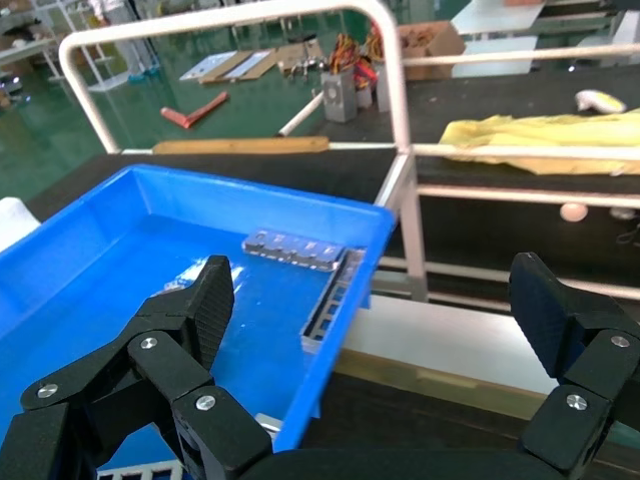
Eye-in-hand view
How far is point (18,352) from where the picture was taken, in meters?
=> Roughly 0.431 metres
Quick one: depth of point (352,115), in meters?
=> Roughly 1.435 metres
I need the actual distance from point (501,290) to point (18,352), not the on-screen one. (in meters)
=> Roughly 1.177 metres
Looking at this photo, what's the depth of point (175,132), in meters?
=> Roughly 4.185 metres
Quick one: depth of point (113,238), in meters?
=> Roughly 0.551 metres
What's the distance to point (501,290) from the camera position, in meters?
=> Roughly 1.265 metres
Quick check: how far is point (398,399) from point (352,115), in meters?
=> Roughly 1.063 metres
